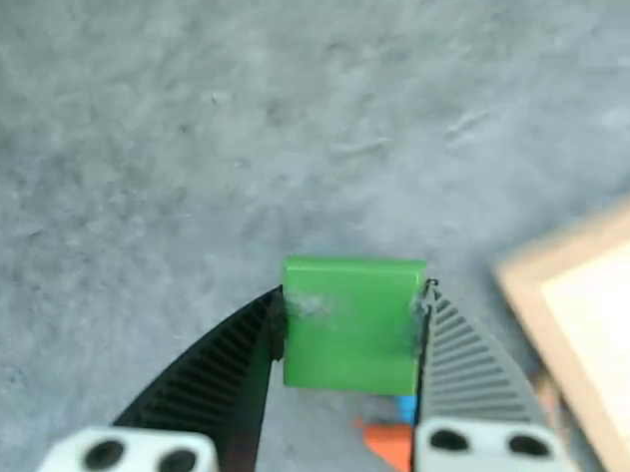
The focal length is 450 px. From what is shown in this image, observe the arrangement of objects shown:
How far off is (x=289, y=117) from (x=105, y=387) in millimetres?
118

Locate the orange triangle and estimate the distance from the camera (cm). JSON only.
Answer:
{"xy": [388, 441], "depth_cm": 15.2}

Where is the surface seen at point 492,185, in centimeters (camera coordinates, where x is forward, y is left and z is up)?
(12.3, -4.8, 1.4)

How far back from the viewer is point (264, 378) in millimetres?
110

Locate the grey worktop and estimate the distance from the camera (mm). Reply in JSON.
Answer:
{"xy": [296, 118], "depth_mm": 120}

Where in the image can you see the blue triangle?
[407, 406]

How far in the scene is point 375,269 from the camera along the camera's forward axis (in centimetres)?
11.4

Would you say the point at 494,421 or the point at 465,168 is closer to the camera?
the point at 494,421

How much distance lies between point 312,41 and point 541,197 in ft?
0.243

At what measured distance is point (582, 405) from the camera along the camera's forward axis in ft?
0.477

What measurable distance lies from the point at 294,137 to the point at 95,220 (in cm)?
6.6

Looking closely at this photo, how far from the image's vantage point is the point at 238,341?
105mm

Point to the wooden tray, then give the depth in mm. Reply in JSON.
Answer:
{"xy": [585, 297], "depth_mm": 133}

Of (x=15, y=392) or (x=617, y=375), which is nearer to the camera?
(x=617, y=375)

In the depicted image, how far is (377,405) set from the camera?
0.157 m

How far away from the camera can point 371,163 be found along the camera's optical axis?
0.123 meters

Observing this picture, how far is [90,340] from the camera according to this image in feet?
0.506

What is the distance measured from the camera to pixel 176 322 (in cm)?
14.9

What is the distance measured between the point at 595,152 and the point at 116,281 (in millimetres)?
144

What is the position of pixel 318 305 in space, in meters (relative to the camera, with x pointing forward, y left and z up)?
(0.119, -0.001, -0.018)

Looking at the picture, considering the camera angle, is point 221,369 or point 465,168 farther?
point 465,168
